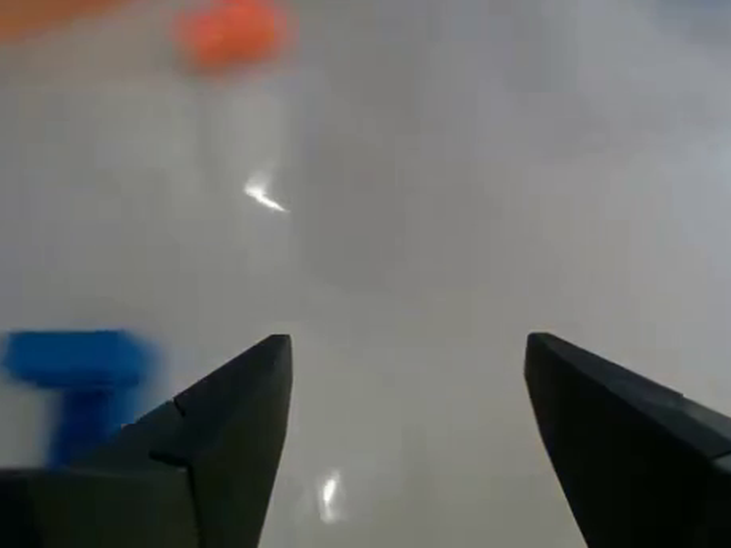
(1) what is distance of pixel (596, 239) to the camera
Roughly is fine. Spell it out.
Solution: twenty-seven centimetres
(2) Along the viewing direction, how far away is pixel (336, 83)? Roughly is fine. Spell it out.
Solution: thirty-four centimetres
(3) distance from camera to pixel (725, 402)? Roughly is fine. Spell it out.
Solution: twenty-three centimetres
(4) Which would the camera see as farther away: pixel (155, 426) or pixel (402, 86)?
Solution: pixel (402, 86)
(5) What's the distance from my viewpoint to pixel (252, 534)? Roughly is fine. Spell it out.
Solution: eight centimetres
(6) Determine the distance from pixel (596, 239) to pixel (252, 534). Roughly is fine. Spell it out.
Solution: twenty-four centimetres
